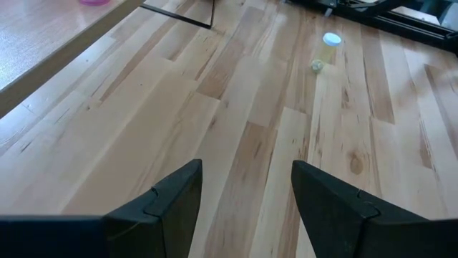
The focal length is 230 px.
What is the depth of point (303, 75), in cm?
38.5
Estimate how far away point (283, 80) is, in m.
0.369
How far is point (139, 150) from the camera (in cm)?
26.1
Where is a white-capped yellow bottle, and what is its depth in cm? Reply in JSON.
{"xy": [331, 39], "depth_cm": 35.0}
